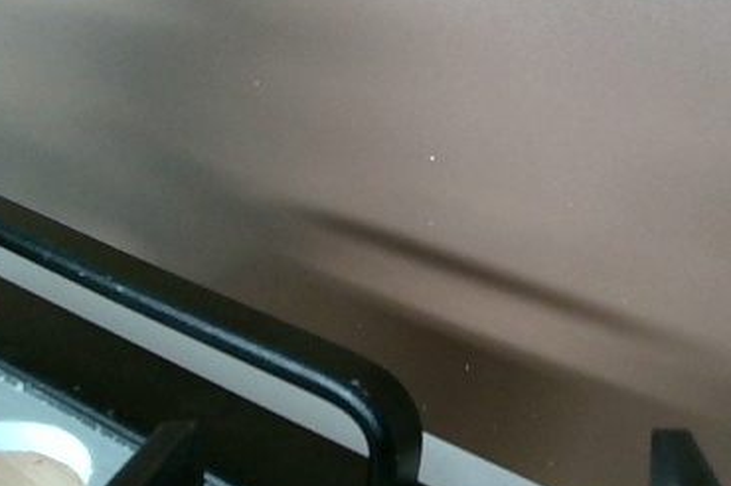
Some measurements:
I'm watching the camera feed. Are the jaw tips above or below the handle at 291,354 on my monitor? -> below
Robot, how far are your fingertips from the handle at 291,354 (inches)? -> about 1.4 inches
